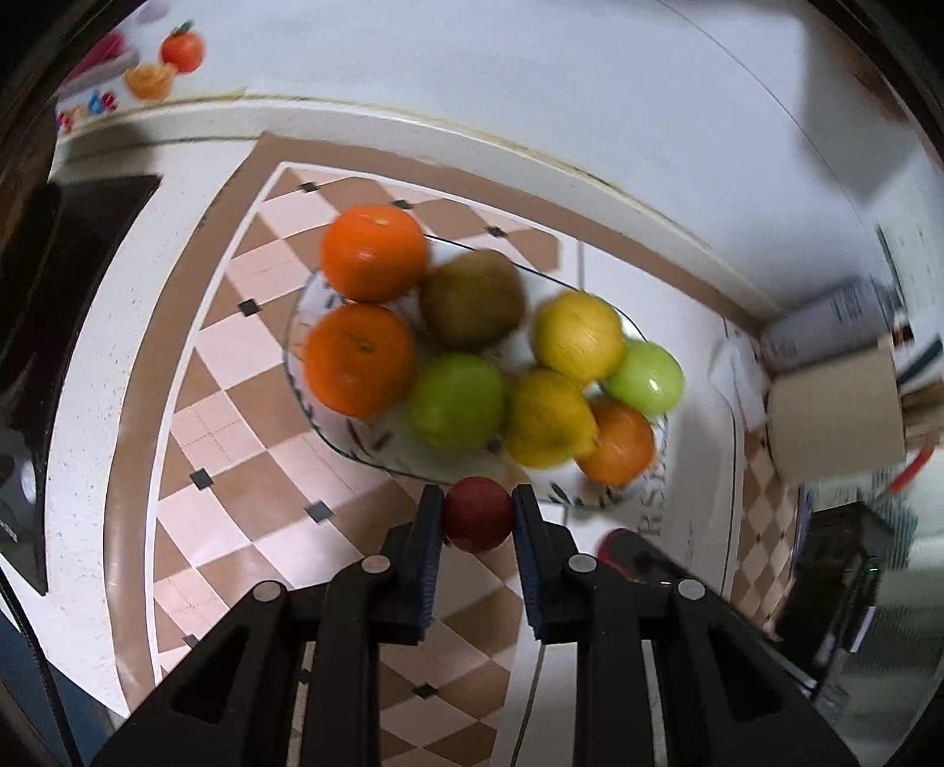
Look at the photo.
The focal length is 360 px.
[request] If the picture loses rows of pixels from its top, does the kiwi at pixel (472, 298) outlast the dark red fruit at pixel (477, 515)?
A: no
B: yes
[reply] A
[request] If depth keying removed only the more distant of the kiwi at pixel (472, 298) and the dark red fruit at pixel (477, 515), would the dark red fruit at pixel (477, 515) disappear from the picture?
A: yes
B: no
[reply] B
